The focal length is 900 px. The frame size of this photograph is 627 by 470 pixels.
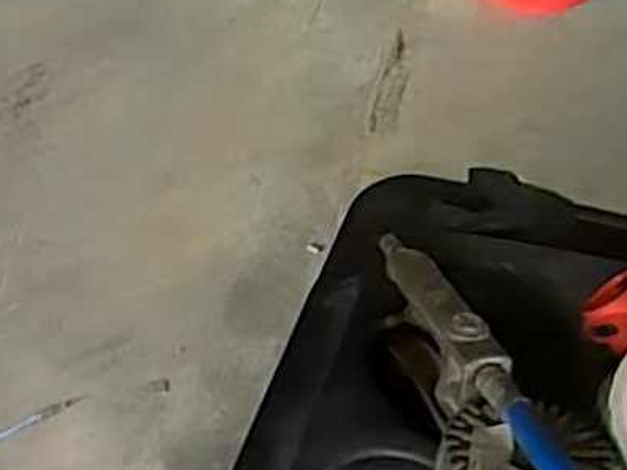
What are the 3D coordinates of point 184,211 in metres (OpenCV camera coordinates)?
(-0.230, -0.041, 1.597)

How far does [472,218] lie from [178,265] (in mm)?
1028

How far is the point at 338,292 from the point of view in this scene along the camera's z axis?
21.12 inches

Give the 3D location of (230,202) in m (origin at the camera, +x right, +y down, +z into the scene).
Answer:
(-0.147, -0.058, 1.597)

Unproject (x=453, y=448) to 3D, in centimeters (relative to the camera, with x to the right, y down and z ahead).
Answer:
(5.9, 9.1, 40.2)

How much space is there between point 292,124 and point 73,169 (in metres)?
0.43

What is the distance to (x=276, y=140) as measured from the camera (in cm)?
171.2

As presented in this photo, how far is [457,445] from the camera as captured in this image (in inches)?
15.90

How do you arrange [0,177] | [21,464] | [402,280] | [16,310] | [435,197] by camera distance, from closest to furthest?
[402,280] < [435,197] < [21,464] < [16,310] < [0,177]

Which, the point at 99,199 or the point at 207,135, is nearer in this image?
the point at 99,199

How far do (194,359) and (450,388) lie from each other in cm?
99.1

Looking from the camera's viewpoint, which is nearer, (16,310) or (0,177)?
(16,310)

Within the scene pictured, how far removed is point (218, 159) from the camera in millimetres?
1690

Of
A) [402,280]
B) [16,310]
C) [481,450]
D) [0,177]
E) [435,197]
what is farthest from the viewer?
[0,177]

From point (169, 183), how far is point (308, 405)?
1208mm

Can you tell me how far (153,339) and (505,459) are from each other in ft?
3.55

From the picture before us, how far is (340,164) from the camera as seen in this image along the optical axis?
169.7 cm

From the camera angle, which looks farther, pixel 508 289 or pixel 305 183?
pixel 305 183

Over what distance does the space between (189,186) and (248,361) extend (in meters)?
0.38

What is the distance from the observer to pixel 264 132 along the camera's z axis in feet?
5.64

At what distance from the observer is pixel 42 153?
1.62 meters

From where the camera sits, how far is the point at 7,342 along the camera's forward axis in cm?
140.1

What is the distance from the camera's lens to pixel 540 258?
0.52 metres
